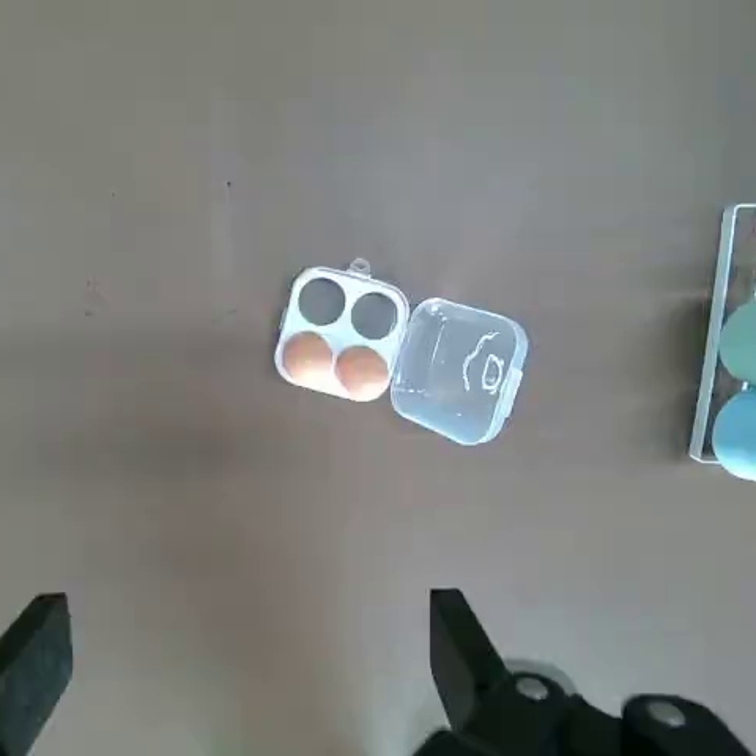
What horizontal-and-vertical displacement aligns the gripper with the brown egg near (361, 369)? Give it in millimeters. Answer: Right by 68 millimetres / up by 22 millimetres.
Looking down the gripper's axis, how far ahead of the tips is the brown egg near (361, 369)? Give it in millimeters. Answer: 364 millimetres.
